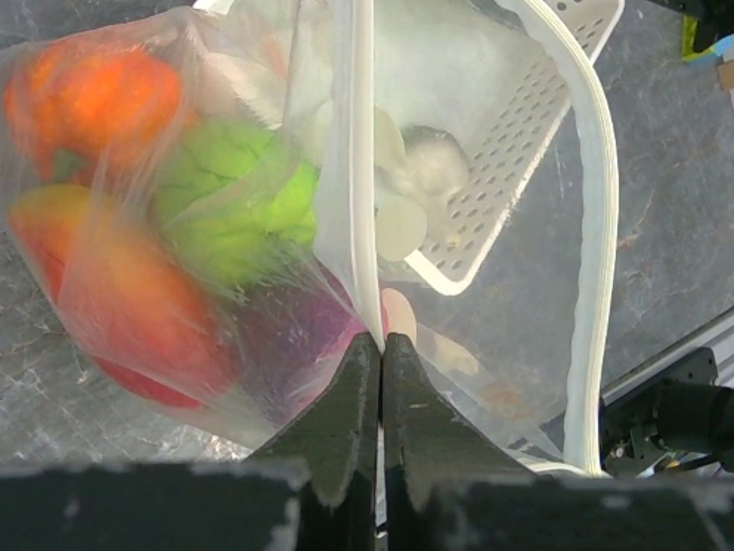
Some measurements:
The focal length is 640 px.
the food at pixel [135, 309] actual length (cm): 11.5
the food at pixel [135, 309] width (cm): 5.1
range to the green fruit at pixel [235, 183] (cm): 24.8
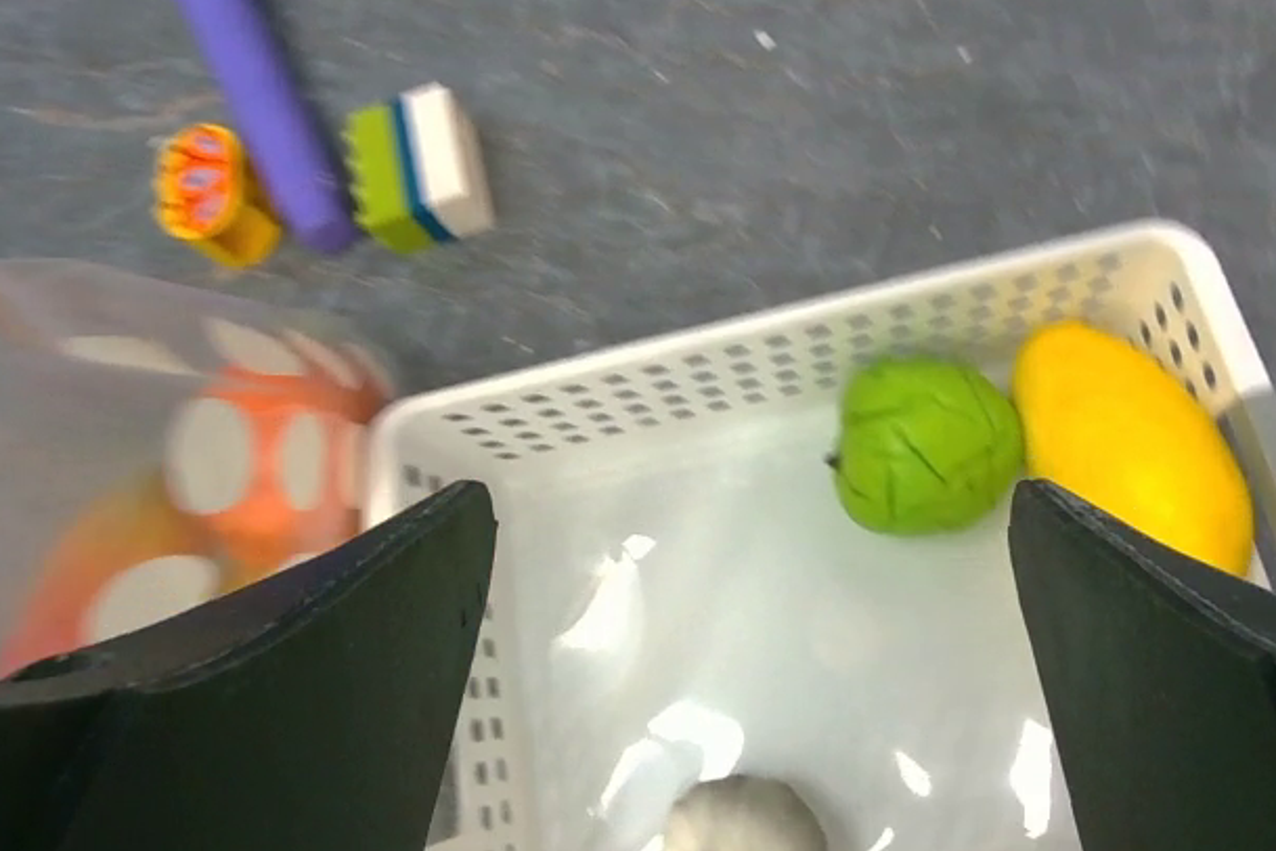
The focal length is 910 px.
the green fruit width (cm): 6.4
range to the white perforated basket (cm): 37.2
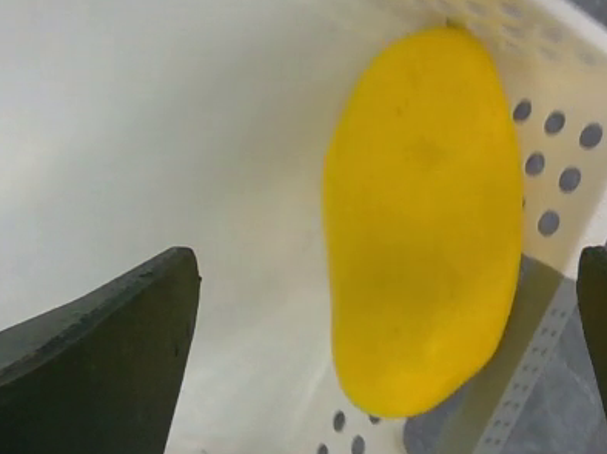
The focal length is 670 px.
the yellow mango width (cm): 5.8
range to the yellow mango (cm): 18.4
